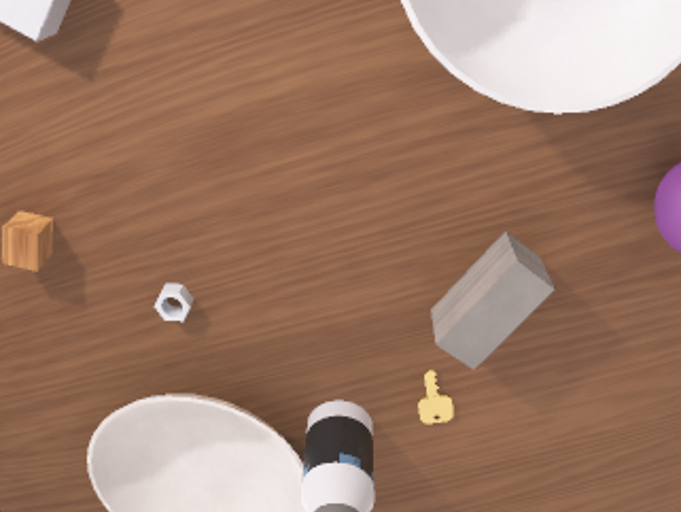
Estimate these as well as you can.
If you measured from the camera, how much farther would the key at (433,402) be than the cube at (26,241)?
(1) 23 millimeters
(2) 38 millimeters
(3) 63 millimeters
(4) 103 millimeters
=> 3
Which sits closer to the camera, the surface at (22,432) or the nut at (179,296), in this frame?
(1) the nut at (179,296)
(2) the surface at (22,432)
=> 1
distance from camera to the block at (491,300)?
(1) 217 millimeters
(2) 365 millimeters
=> 2
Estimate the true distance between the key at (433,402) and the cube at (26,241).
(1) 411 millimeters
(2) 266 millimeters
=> 2
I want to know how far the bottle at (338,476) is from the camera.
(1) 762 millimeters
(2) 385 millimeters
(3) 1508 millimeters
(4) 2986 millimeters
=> 2
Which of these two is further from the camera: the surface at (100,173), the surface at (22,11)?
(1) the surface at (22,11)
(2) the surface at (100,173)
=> 2
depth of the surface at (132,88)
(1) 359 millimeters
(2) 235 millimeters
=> 1
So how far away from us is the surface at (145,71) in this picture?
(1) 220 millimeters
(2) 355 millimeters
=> 2
